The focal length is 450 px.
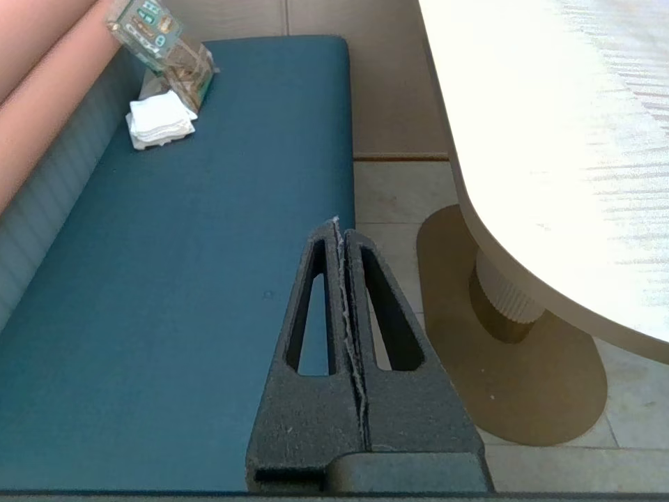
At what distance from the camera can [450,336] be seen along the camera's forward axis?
45.72 inches

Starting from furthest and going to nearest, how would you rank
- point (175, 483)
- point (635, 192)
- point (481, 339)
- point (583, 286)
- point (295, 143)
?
1. point (481, 339)
2. point (295, 143)
3. point (175, 483)
4. point (635, 192)
5. point (583, 286)

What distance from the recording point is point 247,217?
823 millimetres

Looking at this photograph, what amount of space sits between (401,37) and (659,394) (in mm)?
1161

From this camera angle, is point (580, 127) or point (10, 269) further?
point (10, 269)

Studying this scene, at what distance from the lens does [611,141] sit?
433mm

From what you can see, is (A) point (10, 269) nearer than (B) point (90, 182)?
Yes

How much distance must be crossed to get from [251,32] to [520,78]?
113.0cm

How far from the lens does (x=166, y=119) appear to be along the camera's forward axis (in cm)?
97.8

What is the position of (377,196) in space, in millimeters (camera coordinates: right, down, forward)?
(143, -188, 1577)

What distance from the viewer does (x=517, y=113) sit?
0.464 metres

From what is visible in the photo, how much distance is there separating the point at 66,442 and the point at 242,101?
0.838 metres

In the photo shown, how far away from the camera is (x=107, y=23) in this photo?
2.909 feet

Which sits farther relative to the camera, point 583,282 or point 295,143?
point 295,143

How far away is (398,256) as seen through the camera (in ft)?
4.525

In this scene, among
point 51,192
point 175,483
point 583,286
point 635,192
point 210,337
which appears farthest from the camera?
point 51,192

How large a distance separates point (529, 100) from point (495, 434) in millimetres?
776

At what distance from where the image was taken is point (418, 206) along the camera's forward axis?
1.543m

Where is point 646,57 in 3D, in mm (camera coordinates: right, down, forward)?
(348, -217, 540)

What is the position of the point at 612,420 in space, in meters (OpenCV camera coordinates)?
(0.609, 0.374, 1.043)

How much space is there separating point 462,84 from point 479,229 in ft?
0.710

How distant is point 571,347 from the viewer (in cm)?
114.6

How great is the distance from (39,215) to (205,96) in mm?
523
